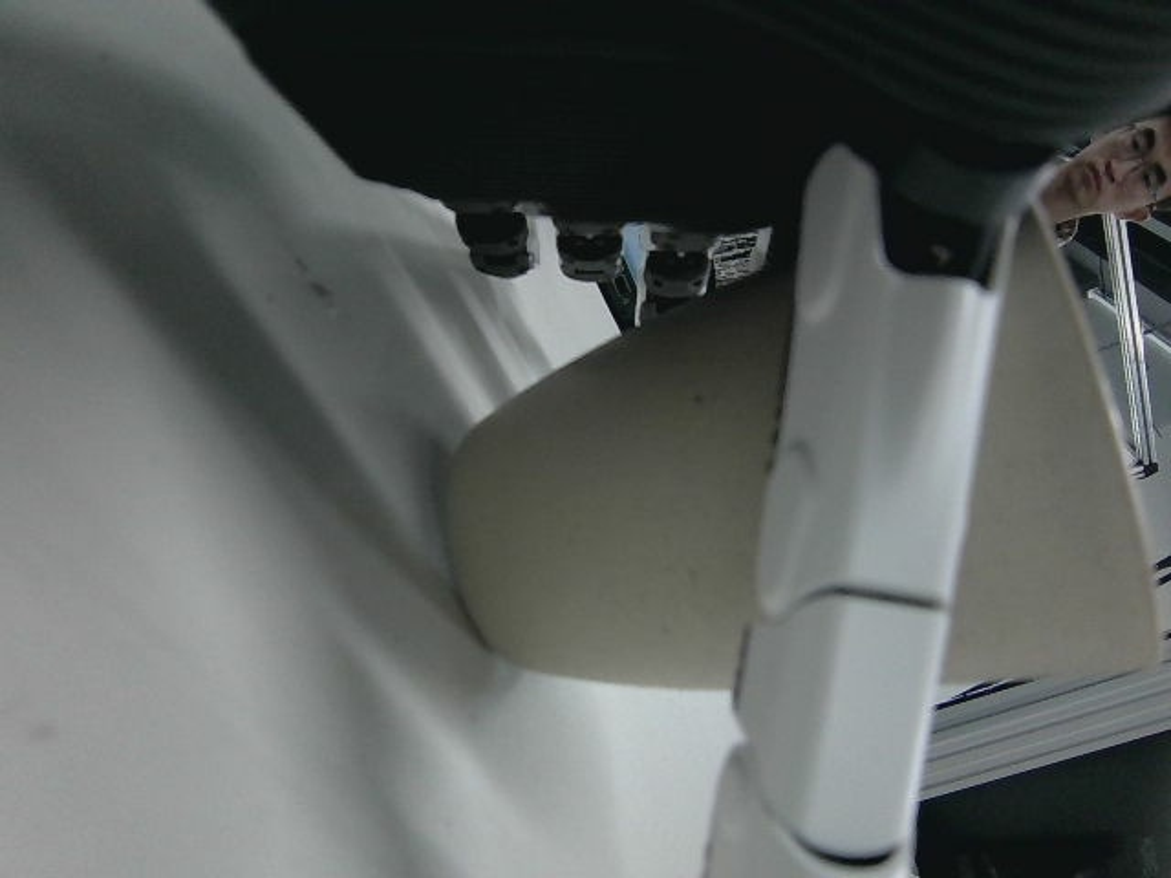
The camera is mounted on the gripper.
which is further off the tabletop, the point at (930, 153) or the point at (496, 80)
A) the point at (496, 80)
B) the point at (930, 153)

B

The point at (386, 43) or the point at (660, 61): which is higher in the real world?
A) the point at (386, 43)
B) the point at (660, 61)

B

